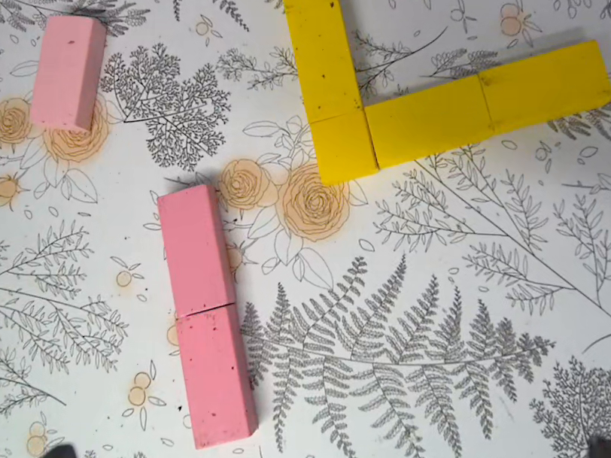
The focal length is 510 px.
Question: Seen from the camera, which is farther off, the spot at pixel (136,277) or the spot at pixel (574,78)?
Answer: the spot at pixel (136,277)

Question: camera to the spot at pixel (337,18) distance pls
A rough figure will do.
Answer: 27 cm

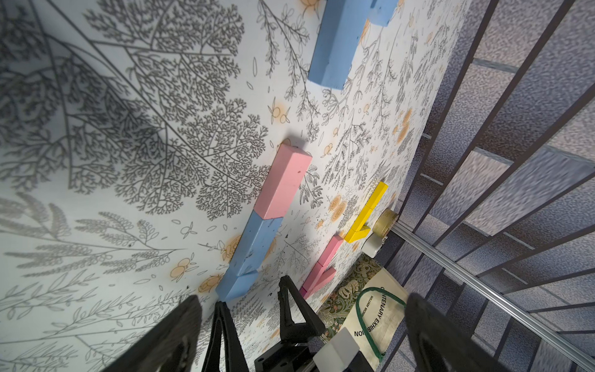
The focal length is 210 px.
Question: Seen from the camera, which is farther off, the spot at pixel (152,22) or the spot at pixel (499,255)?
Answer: the spot at pixel (499,255)

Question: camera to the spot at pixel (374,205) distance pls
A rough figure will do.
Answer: 47 cm

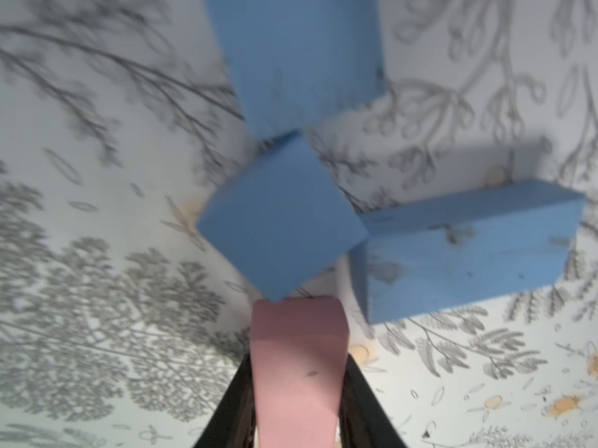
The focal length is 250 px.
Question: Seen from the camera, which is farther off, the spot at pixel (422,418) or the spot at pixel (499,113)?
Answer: the spot at pixel (422,418)

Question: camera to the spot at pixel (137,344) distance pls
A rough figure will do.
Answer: 8 cm

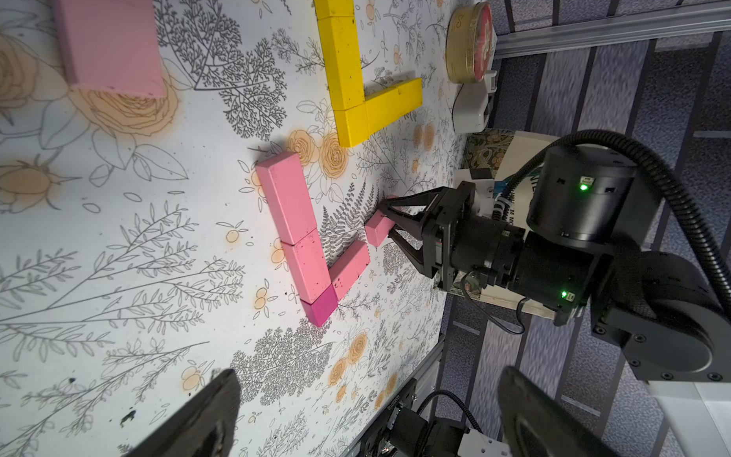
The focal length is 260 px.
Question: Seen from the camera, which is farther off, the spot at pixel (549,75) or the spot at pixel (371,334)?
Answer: the spot at pixel (549,75)

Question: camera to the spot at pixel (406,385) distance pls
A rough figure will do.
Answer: 55 cm

